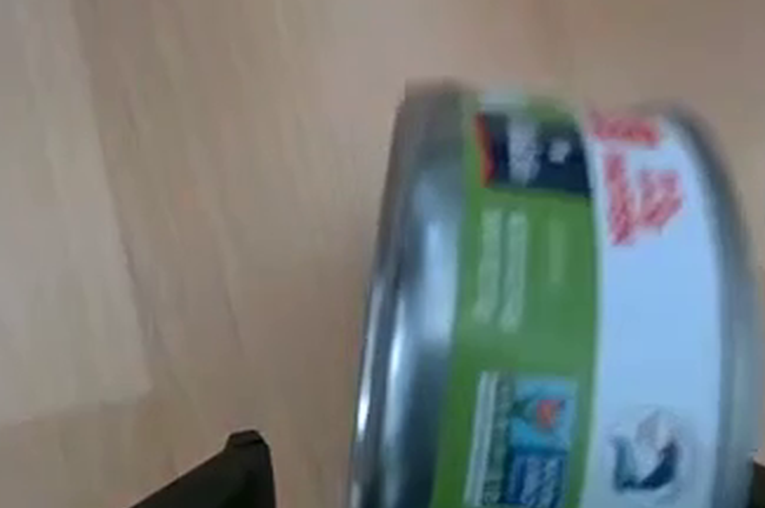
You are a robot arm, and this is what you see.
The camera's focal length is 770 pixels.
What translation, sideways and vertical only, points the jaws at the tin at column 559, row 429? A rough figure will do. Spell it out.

right by four millimetres and up by twenty-five millimetres

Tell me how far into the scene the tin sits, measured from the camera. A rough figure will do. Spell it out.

sixty-nine millimetres

